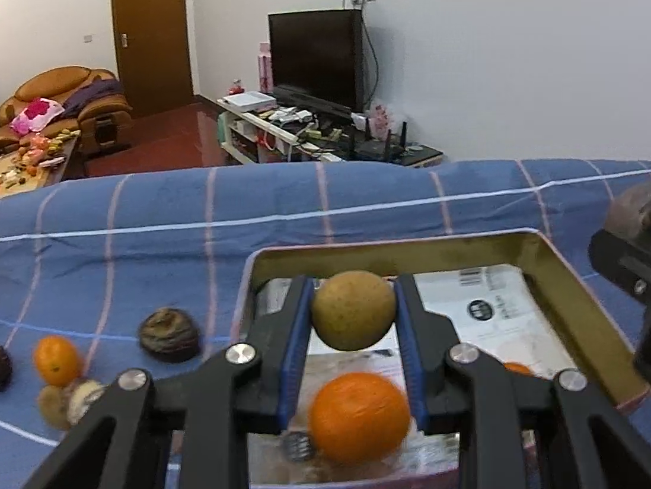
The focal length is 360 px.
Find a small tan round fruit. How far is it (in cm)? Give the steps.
Location: (353, 311)
Edge pixels: (353, 270), (353, 351)
Span in pixels = 351 − 270 = 81 px
Physical span ≈ 2.5 cm
Depth = focal length × physical span ÷ span in pixels = 360 × 2.5 ÷ 81 = 11.1 cm
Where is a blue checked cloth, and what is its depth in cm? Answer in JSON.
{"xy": [126, 228], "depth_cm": 25.3}
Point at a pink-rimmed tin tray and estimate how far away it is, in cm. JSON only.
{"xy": [580, 293], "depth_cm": 18.6}
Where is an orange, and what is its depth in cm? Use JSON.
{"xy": [360, 418], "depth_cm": 13.6}
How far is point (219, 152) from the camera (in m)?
2.681
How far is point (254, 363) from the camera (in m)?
0.076
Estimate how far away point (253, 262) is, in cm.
21.6
